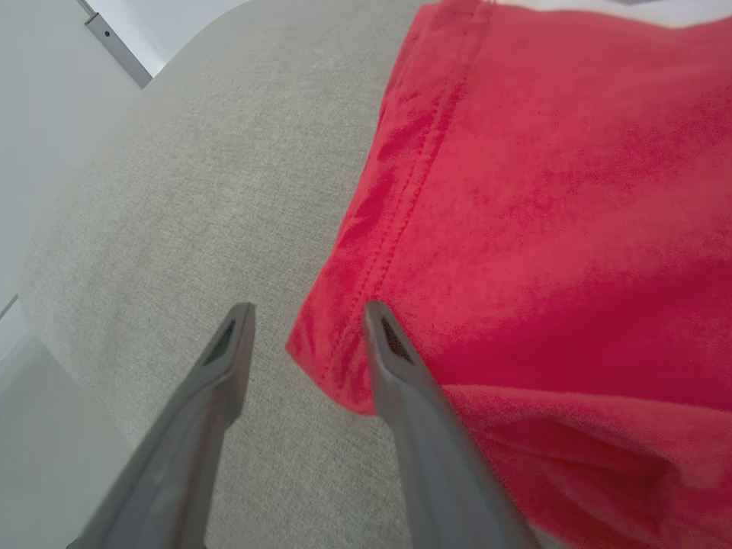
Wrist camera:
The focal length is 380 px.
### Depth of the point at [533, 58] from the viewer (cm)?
12.8 cm

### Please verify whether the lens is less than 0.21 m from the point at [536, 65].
yes

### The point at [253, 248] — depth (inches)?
8.1 in

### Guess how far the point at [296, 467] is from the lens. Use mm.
143 mm

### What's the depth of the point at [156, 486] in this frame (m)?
0.055 m

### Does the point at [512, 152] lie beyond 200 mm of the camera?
no

